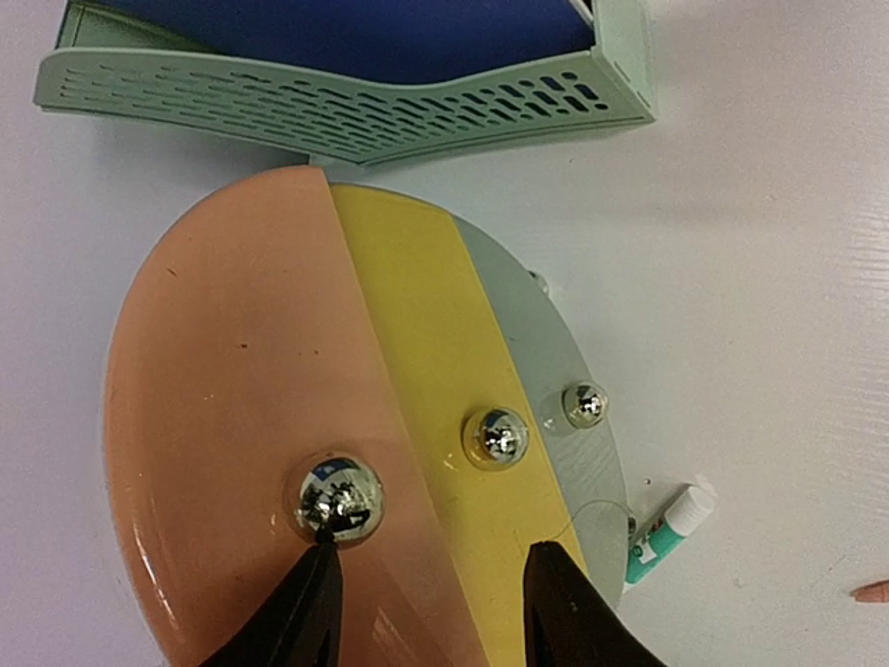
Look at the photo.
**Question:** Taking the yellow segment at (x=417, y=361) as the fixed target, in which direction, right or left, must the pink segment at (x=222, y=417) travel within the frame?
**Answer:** right

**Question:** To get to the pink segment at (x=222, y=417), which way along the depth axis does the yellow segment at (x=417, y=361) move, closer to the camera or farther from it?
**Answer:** closer

